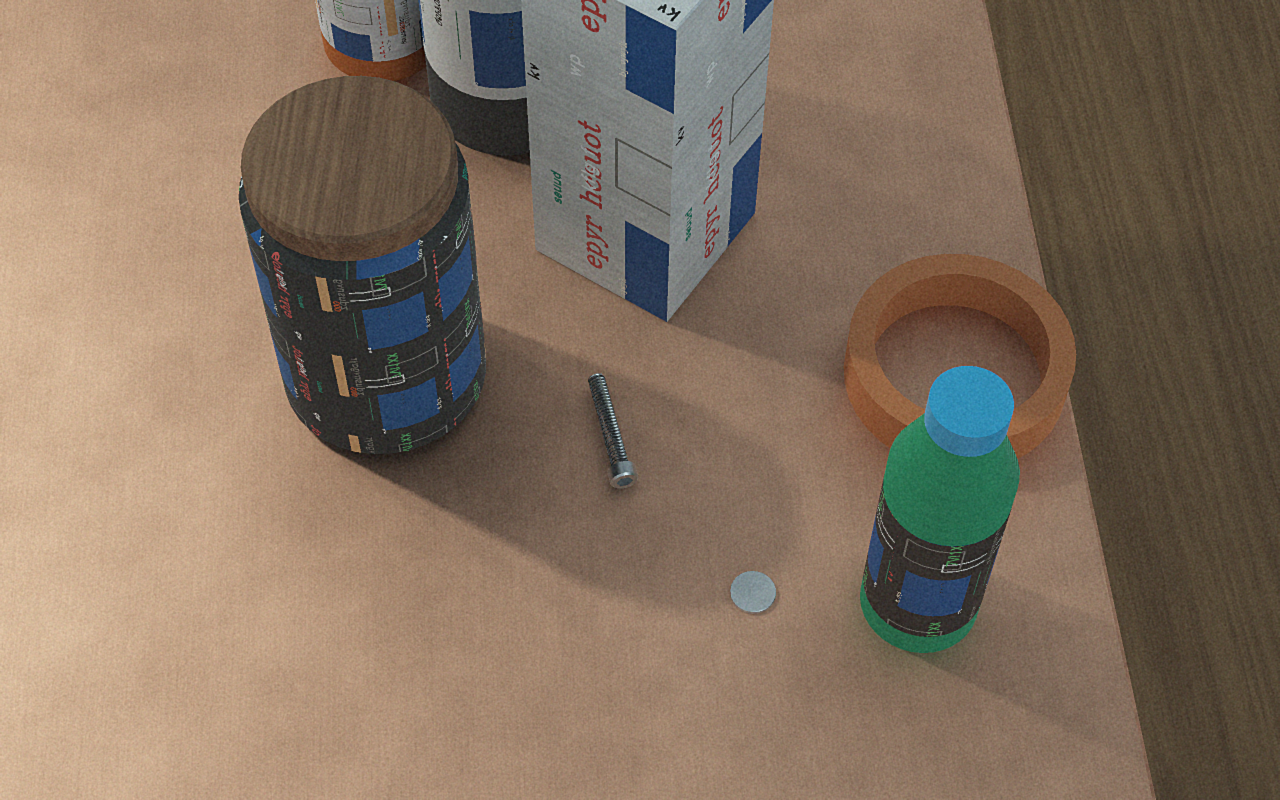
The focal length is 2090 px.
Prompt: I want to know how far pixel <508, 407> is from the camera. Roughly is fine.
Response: Looks like 914 millimeters.

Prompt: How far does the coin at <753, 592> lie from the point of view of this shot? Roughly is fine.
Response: Depth: 864 millimeters.

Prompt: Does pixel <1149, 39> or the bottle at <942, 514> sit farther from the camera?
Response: That would be pixel <1149, 39>.

